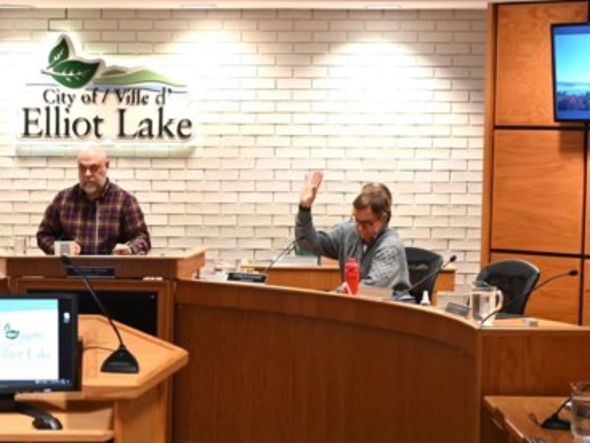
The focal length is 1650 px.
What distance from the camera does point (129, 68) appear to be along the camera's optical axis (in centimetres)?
1156

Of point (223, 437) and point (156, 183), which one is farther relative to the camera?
point (156, 183)

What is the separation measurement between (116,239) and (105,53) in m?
2.92

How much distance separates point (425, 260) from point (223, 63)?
9.58 ft

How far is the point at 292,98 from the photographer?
1161 cm

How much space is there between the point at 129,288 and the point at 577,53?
11.0 ft

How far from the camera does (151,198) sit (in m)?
11.7

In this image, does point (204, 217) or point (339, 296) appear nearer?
point (339, 296)

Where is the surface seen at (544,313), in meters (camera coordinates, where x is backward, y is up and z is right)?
(-10.35, -0.57, 1.53)

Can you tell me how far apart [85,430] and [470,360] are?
2.66 metres

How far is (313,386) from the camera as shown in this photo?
796cm

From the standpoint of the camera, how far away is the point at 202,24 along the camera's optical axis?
11.6 m

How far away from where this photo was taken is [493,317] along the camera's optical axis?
7003mm

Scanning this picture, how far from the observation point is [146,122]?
1157cm

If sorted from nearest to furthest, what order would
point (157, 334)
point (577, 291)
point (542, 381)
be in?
point (542, 381)
point (157, 334)
point (577, 291)

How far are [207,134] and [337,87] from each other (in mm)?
961

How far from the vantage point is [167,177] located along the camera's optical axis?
459 inches

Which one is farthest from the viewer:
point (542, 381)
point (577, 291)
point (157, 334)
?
point (577, 291)

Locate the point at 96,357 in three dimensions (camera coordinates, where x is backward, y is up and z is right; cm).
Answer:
(-505, -42, -61)

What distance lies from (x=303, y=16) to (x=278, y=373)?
411 cm

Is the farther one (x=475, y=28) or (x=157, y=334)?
(x=475, y=28)

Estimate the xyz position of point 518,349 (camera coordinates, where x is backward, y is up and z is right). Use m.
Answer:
(-6.79, -0.52, 0.91)

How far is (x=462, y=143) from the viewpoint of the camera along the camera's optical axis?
38.3 feet
